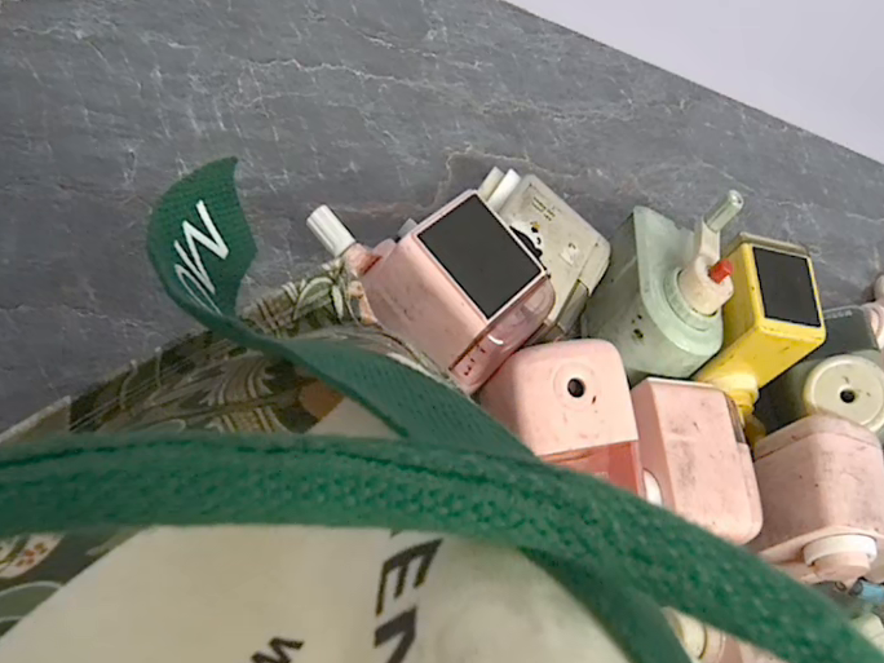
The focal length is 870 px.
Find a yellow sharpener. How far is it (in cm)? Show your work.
Position in the image: (776, 308)
Opposite edges: (746, 413), (786, 243)
Span in pixels = √((786 − 746)² + (413 − 243)²) = 175 px
True span ≈ 8.8 cm
Distance from the camera = focal length × true span ÷ span in pixels = 870 × 8.8 ÷ 175 = 43.7 cm
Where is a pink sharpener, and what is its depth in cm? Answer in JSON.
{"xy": [698, 469], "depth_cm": 40.0}
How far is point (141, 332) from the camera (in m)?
0.37
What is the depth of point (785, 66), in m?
0.67
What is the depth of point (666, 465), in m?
0.39
